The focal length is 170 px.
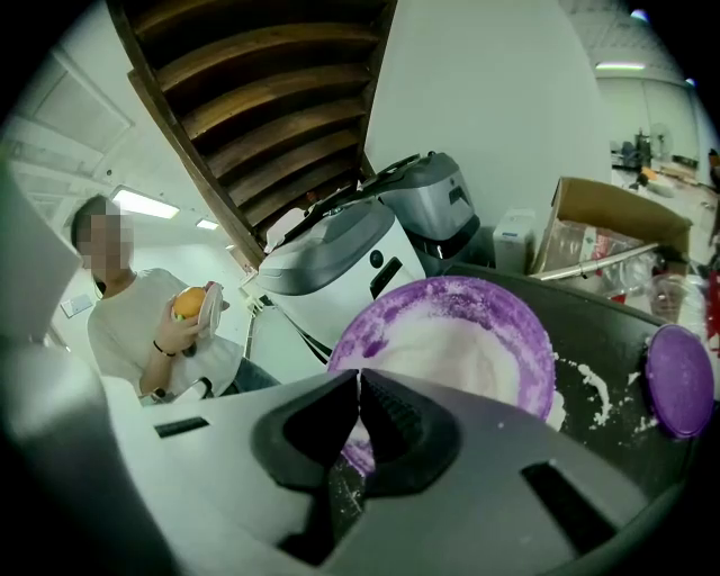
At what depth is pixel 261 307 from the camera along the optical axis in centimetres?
369.3

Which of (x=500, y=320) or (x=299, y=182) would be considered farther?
(x=299, y=182)

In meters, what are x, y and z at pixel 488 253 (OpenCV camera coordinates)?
(0.959, -0.226, 1.073)

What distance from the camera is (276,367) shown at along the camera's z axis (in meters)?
1.890

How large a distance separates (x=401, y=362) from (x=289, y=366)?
201.7 cm

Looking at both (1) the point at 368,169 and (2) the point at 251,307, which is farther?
(2) the point at 251,307

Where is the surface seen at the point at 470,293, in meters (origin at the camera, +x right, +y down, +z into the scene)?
(0.103, 0.008, 0.141)

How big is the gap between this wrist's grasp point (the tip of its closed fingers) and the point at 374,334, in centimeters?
8.4

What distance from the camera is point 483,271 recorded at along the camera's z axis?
1.079 feet

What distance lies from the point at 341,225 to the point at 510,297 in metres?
0.401

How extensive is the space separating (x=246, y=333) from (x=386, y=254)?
135.02 inches

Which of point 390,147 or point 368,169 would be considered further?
point 368,169

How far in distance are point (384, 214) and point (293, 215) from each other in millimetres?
359

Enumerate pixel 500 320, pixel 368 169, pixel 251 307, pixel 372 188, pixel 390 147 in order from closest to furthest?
pixel 500 320 < pixel 372 188 < pixel 390 147 < pixel 368 169 < pixel 251 307

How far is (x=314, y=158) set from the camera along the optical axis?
3.669ft

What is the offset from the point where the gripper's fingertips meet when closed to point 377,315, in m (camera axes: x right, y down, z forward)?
(0.027, -0.018, 0.077)

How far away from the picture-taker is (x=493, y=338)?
0.138 meters

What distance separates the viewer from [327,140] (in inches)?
43.91

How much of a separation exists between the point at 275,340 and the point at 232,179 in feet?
7.277

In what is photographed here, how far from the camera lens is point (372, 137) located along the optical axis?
3.891 ft

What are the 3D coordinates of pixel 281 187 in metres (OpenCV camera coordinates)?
(-0.651, -0.813, 1.239)

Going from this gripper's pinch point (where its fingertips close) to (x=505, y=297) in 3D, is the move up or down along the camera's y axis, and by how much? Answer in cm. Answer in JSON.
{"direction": "up", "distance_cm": 4.3}

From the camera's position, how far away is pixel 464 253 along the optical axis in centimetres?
88.2

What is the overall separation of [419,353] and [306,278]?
318mm

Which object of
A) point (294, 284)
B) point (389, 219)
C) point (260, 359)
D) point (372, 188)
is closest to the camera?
point (294, 284)

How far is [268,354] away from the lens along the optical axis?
217.6cm

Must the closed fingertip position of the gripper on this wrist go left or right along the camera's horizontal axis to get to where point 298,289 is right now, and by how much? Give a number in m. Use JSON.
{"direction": "left", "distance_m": 0.147}
